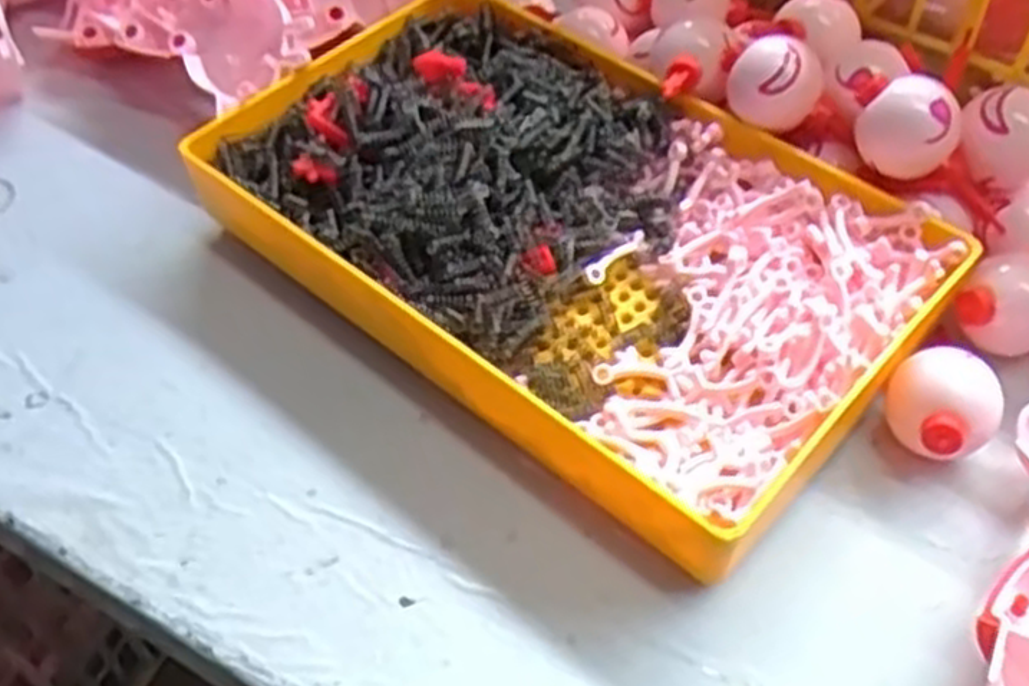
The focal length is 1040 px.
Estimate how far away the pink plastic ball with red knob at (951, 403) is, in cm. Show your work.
Edge pixels: (883, 403), (1004, 403)
Real size ≈ 3.8 cm
Size in pixels = 1004 − 883 = 121 px
Distance = focal length × real size / size in pixels = 1040 × 3.8 / 121 = 32.7 cm
